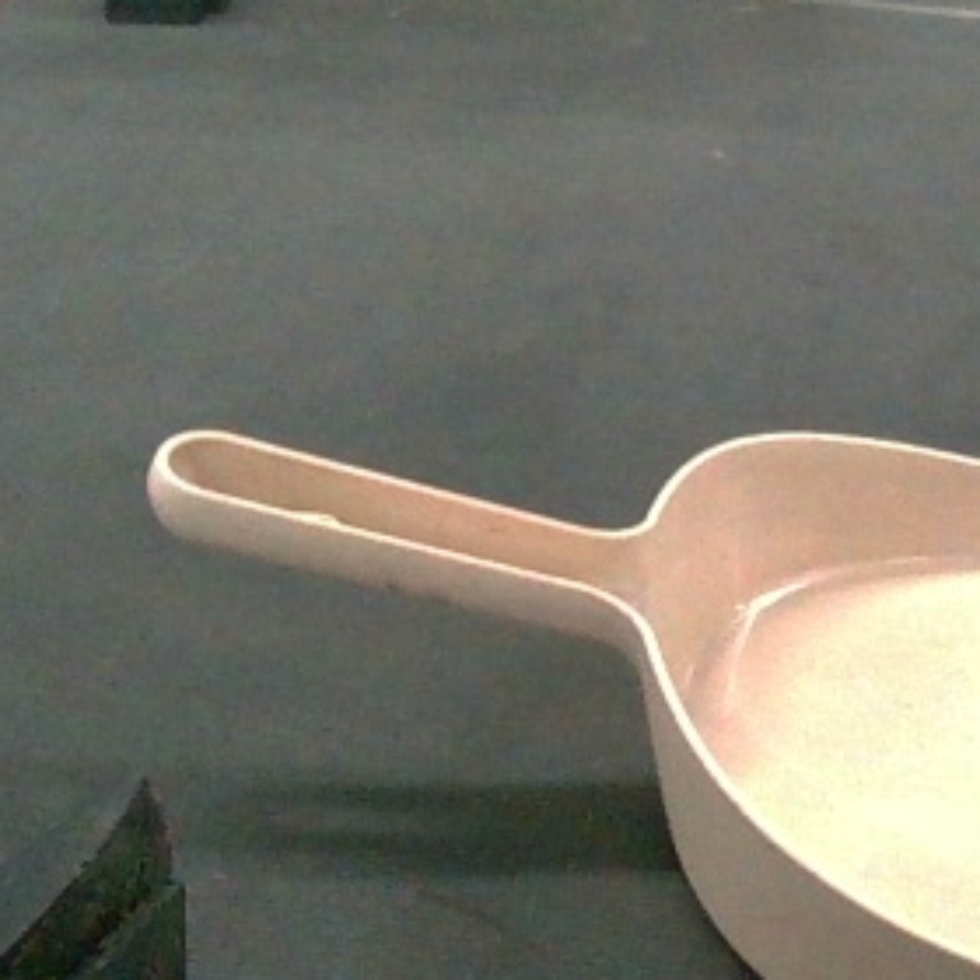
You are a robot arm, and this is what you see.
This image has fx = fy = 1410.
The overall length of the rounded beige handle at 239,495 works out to twelve centimetres.
